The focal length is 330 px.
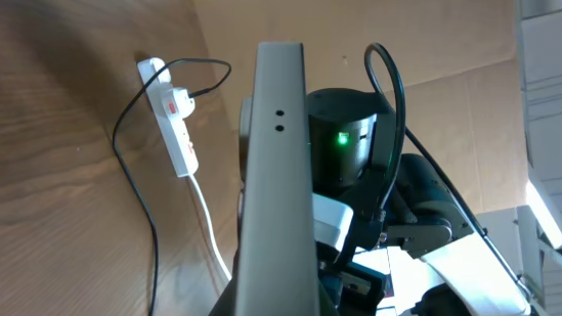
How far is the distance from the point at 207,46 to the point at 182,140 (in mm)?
465

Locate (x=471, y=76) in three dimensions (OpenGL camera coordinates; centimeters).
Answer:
(49.0, 21.1, -87.9)

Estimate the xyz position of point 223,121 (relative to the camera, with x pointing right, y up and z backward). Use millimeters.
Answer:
(-163, 104, -941)

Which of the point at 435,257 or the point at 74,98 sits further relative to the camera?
the point at 74,98

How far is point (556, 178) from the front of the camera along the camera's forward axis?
287.4cm

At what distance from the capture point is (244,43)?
0.933 metres

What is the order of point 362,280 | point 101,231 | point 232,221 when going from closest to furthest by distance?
point 362,280 → point 101,231 → point 232,221

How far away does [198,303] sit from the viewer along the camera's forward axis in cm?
55.2

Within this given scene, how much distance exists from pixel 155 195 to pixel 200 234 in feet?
0.520

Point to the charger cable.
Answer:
[135, 189]

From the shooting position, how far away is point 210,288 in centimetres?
60.9

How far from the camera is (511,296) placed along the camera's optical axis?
346mm

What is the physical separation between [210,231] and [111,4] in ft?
1.414

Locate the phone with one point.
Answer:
(275, 188)

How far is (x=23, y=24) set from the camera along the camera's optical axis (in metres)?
0.332

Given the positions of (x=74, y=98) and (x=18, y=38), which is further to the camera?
(x=74, y=98)

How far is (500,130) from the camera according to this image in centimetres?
90.7

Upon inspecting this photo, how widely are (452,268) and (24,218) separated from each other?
39.5 cm

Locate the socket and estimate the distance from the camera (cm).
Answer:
[175, 127], 57.3 cm

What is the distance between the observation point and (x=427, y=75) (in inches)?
35.11
